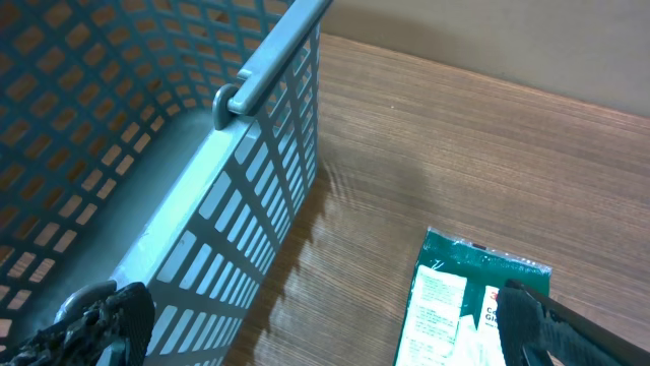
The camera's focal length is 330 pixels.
Distance from the claw tips to the green packet is estimated at 0.309 meters.
The lateral offset of the basket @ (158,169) from the gripper fingertips is 0.223 meters to the left.
The basket is at a depth of 0.437 meters.
